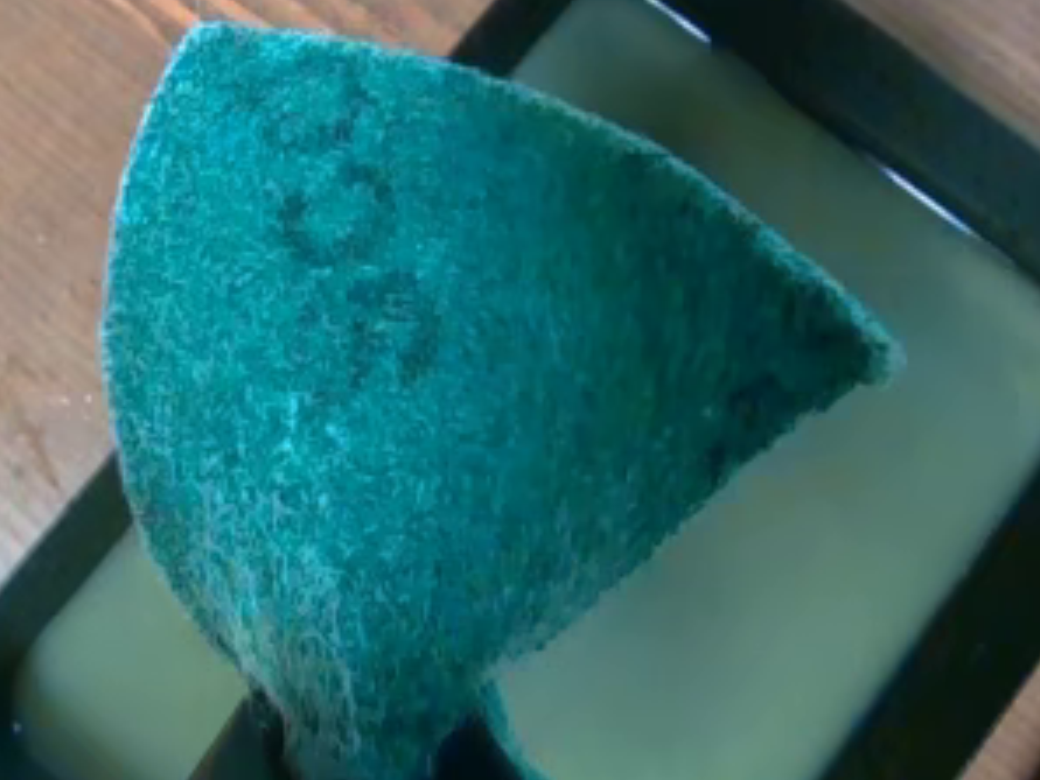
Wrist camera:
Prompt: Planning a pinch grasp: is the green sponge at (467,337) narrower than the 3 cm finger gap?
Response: No

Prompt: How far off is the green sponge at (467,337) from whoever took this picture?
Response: Approximately 0.08 m.

